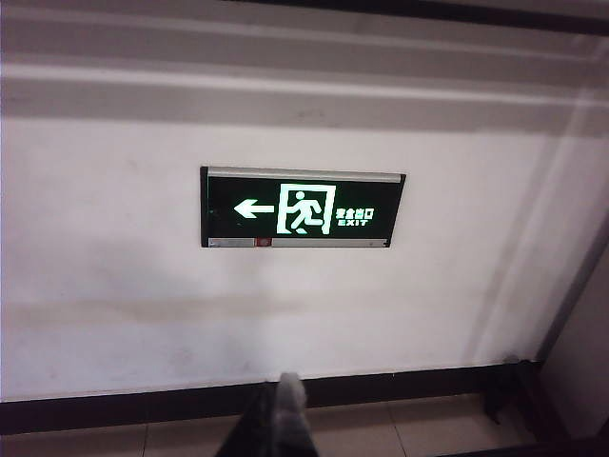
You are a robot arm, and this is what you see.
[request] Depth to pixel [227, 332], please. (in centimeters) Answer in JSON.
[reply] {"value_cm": 97.8}
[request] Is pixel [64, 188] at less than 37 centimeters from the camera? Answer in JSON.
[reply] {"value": false}
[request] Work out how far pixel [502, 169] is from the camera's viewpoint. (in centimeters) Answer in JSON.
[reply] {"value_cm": 87.0}
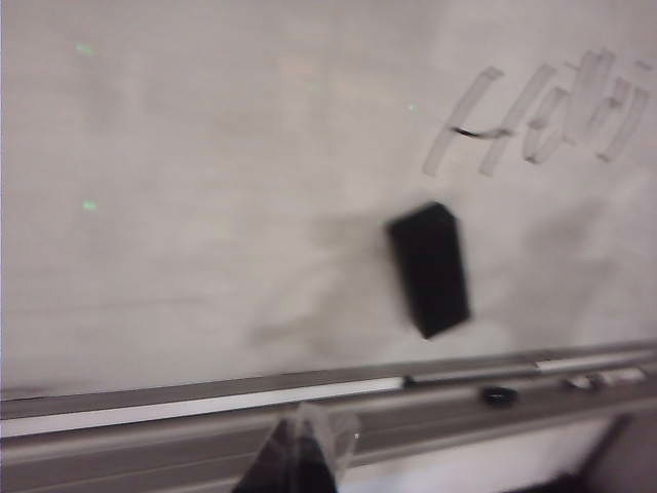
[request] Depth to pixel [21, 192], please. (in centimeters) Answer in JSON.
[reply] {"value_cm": 26.8}
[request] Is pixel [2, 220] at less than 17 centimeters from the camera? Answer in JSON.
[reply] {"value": false}
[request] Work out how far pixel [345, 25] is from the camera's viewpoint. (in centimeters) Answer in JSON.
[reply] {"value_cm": 27.6}
